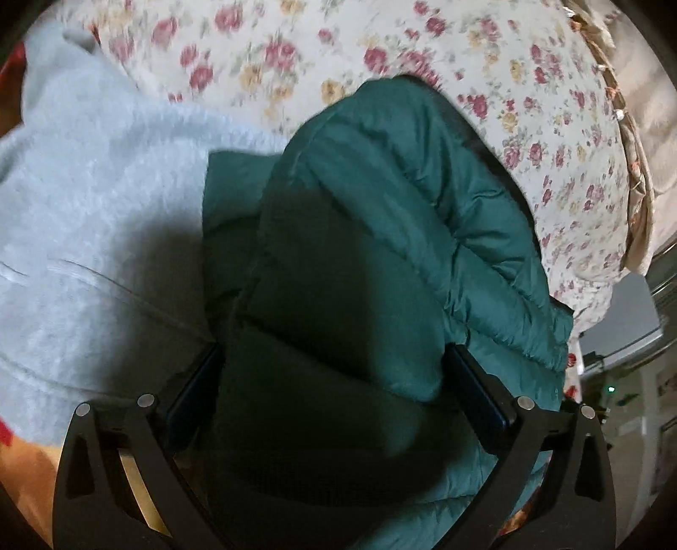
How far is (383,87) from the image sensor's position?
92mm

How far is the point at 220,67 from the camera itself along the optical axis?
13.7 cm

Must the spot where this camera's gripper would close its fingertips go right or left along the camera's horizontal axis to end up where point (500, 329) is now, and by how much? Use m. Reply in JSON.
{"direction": "right", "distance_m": 0.088}

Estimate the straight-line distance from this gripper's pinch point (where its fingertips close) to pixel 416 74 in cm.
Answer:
22.9

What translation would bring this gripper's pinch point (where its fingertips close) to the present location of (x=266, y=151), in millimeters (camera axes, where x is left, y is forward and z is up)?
(44, 19, 116)

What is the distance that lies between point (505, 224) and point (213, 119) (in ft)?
0.592

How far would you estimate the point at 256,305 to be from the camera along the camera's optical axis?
7.2cm

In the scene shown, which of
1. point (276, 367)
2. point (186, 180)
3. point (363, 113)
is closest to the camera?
point (276, 367)

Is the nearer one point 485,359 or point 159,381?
point 159,381

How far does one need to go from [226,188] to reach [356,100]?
0.067m

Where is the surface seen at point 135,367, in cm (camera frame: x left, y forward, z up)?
(7.9, 7.6, -3.5)

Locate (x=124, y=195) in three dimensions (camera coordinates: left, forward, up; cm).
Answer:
(10.2, 9.1, 4.0)

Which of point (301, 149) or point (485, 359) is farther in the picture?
point (485, 359)

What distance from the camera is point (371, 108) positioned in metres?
0.090

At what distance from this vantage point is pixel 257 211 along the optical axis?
99mm

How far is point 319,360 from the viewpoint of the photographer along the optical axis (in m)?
0.070

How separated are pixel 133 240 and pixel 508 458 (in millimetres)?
150

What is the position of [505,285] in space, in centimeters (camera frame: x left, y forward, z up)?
(-9.6, 12.5, -0.5)

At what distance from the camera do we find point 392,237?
0.290 ft

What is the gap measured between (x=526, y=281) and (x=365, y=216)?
0.128m

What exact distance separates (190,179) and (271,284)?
3.52 inches

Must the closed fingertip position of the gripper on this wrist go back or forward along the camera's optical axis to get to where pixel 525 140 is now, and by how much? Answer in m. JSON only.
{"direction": "forward", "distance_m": 0.083}

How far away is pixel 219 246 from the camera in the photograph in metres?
0.101

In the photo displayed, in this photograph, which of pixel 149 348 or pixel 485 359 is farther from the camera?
pixel 485 359

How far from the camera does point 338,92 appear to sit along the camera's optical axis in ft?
0.552

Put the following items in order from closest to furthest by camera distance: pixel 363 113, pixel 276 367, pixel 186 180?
1. pixel 276 367
2. pixel 363 113
3. pixel 186 180

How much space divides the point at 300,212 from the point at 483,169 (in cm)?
9.4
